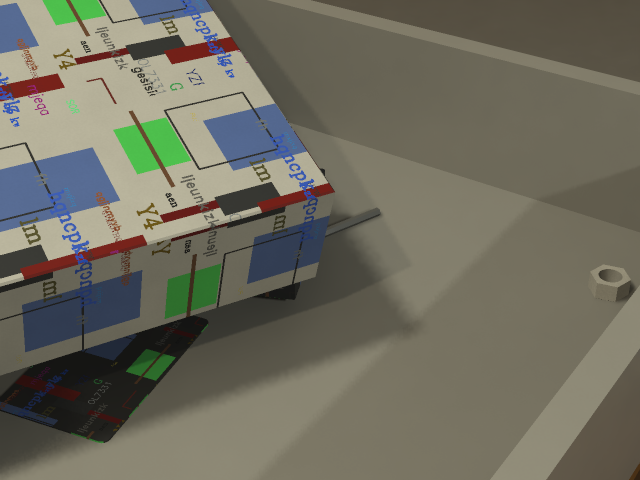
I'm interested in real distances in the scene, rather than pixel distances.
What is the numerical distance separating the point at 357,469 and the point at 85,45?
0.688ft

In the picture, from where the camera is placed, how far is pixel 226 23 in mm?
666

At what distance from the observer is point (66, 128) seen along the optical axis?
45.5cm

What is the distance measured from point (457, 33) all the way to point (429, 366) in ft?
6.603

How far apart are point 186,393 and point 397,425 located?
87 millimetres

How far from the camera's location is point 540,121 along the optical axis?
22.69 inches

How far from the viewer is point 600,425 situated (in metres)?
0.367

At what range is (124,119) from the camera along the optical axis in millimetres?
463

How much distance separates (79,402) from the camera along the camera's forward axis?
18.38 inches

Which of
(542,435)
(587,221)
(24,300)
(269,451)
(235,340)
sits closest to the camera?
(542,435)

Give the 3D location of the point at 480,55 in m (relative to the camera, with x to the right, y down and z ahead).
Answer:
(0.080, -0.092, 0.579)

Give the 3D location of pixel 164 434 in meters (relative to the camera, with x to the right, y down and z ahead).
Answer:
(-0.061, 0.076, 0.452)

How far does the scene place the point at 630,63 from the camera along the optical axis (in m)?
2.296

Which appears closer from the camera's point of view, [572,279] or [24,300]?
[24,300]

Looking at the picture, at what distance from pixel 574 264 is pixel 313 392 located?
0.154 m

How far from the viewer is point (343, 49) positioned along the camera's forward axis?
626 mm

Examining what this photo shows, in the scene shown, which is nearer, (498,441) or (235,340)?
(498,441)
